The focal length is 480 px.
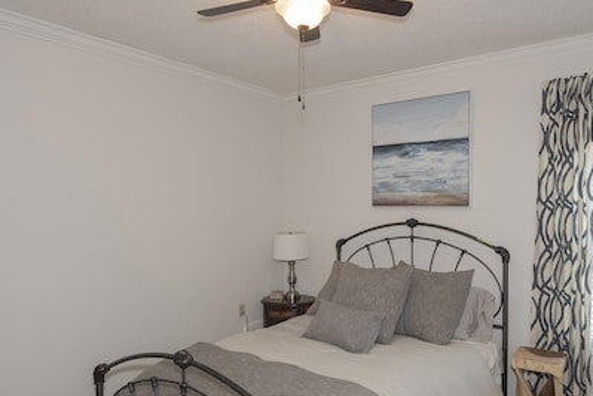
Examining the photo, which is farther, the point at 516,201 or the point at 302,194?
the point at 302,194

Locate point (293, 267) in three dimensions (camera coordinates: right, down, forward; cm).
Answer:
(-2, 66, 447)

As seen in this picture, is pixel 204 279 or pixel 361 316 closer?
pixel 361 316

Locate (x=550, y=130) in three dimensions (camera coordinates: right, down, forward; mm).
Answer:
(1706, -453, 3086)

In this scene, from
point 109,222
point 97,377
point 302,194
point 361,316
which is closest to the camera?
point 97,377

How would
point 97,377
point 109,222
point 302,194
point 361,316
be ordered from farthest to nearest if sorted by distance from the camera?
1. point 302,194
2. point 109,222
3. point 361,316
4. point 97,377

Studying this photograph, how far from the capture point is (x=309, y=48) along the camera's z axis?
11.5 ft

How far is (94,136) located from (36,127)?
36 cm

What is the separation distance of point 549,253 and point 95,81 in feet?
10.8

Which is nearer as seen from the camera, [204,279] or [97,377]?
[97,377]

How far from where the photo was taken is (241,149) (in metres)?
4.46

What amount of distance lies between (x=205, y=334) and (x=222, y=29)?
242 cm

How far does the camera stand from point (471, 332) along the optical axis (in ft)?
10.3

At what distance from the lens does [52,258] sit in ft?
10.5

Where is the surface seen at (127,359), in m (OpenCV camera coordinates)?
(-0.85, 0.82, 2.43)

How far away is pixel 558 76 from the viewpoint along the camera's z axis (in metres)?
3.18

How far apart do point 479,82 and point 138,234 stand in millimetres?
2783

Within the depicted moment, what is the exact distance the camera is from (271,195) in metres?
4.73

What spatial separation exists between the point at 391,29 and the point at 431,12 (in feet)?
1.07

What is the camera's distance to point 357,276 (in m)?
3.37

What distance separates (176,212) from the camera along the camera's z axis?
12.8 feet

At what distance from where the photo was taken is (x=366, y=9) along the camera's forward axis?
2143 millimetres

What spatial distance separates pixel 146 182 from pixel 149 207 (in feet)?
0.62
